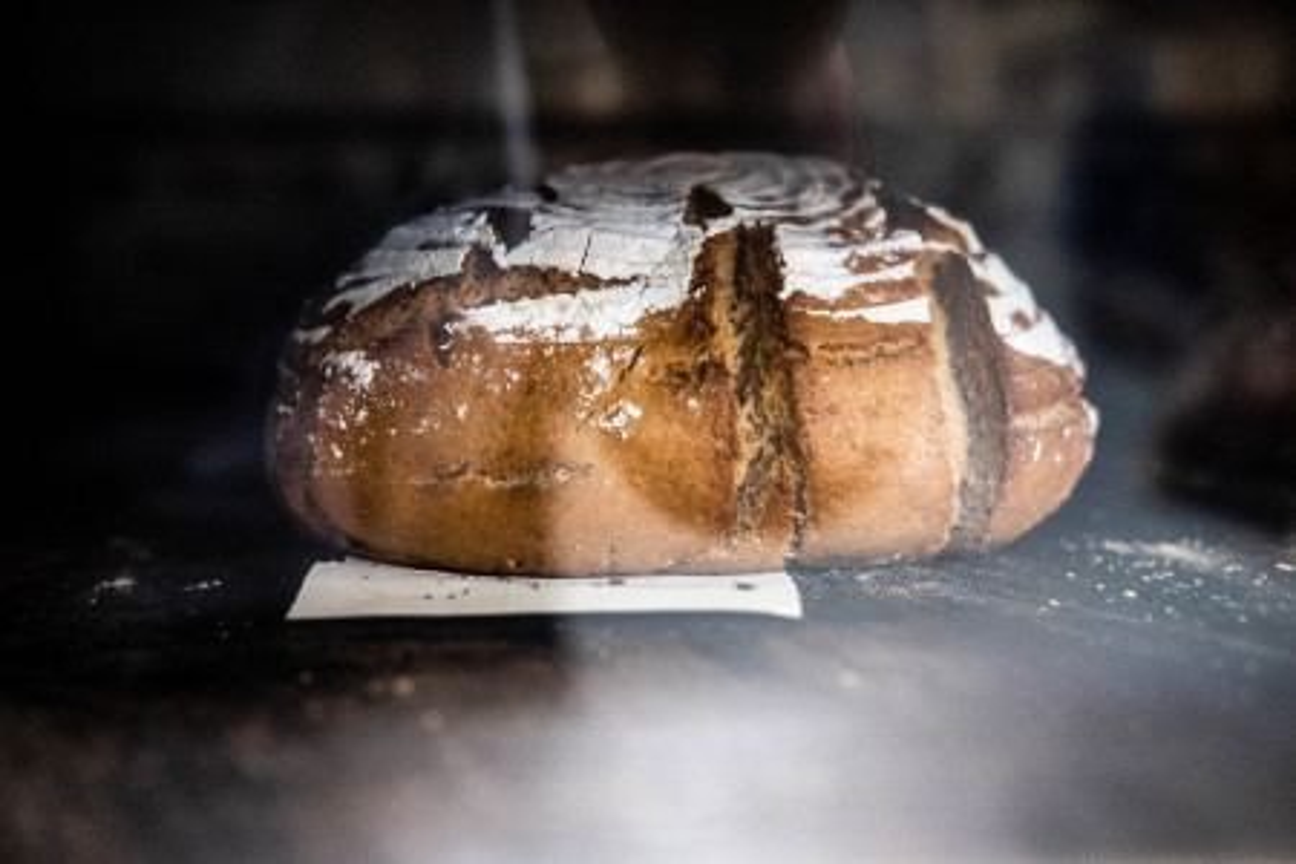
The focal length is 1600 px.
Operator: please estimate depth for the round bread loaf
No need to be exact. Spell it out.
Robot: Fifty centimetres.
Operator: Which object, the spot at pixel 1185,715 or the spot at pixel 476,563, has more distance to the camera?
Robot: The spot at pixel 476,563.
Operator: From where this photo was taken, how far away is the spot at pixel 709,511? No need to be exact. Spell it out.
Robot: Fifty centimetres.
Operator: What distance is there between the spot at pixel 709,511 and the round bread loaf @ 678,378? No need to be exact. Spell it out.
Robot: Four centimetres.
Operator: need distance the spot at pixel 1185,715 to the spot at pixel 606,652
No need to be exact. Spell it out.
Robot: Sixteen centimetres.
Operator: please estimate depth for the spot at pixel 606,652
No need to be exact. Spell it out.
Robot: Forty-five centimetres.
